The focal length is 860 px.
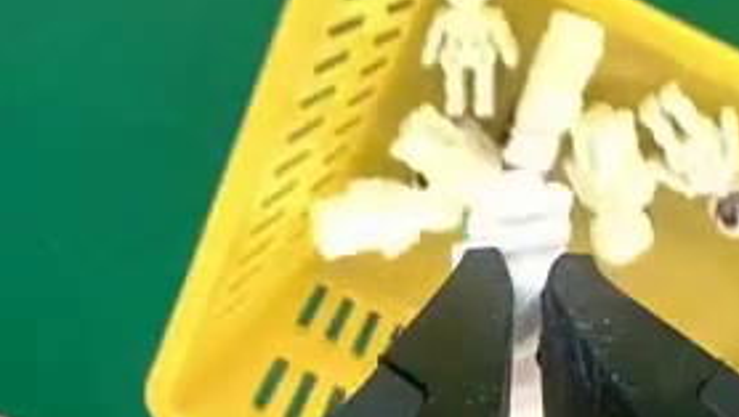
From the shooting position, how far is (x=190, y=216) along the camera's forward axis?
8.65 inches

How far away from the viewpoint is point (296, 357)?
193mm

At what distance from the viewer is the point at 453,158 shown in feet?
0.577

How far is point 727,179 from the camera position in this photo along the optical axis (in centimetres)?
16.7

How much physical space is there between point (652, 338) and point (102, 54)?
0.161 meters

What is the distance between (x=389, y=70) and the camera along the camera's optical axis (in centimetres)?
18.4

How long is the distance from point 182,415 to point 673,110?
0.366 feet

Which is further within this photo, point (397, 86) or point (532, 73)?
point (397, 86)

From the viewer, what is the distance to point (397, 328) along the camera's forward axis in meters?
0.212

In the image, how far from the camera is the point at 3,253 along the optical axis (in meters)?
0.240

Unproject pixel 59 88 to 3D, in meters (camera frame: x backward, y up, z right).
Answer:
(-0.213, 0.029, -0.073)

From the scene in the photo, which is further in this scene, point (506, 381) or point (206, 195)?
point (206, 195)

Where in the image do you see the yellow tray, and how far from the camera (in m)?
(251,237), 0.160 m

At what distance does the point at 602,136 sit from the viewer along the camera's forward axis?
0.167 metres

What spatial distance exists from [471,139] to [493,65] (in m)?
0.016

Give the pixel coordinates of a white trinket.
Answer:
[517,221]

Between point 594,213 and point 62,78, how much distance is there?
128 mm

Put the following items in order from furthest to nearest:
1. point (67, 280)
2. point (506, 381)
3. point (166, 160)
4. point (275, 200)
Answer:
point (67, 280), point (166, 160), point (275, 200), point (506, 381)

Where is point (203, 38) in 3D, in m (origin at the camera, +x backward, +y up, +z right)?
(-0.197, 0.038, -0.037)
